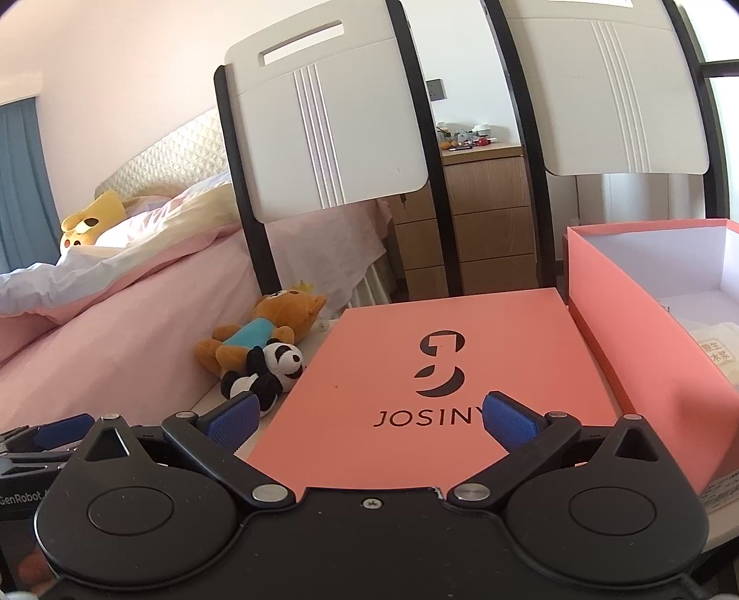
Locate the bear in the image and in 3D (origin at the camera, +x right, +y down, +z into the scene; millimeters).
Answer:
(259,333), at (-153, 31, 439)

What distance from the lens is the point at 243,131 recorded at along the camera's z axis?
47.4 cm

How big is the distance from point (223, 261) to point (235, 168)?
156mm

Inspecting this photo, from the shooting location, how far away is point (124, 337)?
331 millimetres

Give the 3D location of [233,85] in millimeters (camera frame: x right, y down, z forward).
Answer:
(-234, -372, 446)

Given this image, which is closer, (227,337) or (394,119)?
(394,119)

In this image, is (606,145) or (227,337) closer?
(606,145)

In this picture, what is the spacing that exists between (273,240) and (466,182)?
0.536 m

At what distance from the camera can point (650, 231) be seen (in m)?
0.330

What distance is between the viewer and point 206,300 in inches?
17.87

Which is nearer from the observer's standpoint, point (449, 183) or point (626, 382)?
point (626, 382)

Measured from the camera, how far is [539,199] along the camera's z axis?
38.7cm

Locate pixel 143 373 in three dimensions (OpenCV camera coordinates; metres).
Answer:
(-0.273, 0.075, 0.336)

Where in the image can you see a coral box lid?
(416, 369)

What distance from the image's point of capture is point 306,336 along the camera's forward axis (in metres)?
0.526

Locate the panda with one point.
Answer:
[268,369]

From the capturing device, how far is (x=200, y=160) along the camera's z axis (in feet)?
4.233

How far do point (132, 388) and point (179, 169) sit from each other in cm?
141.9

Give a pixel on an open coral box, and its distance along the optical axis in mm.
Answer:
(647, 333), 192 mm

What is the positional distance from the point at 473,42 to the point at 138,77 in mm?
1727

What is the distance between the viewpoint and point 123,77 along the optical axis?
4.086 feet
